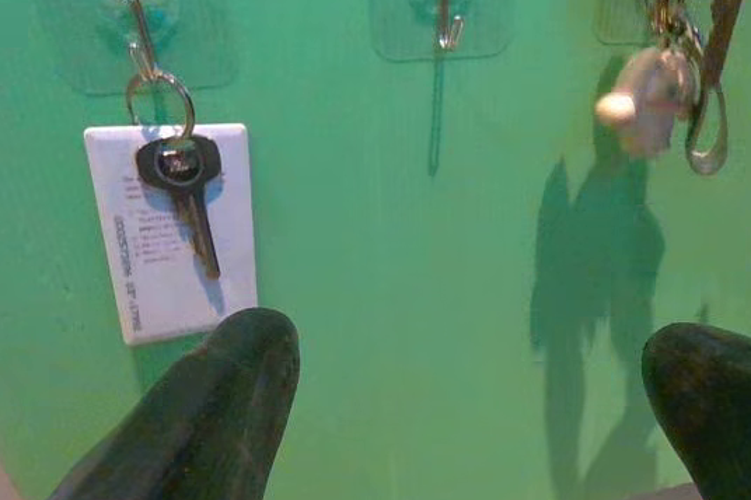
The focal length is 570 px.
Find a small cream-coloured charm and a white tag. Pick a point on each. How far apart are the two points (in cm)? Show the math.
Small cream-coloured charm: pixel (653, 94), depth: about 21.5 cm
White tag: pixel (166, 294), depth: about 22.2 cm
Offset in the image plane: about 20.2 cm
Depth offset = 22.2 - 21.5 = 0.7 cm
Distance = sqrt(offset in the image plane^2 + depth offset^2) = sqrt(20.2^2 + 0.7^2) = 20.2 cm
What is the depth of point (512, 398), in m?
0.321
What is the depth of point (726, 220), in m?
0.297
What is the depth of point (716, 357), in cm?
8.3
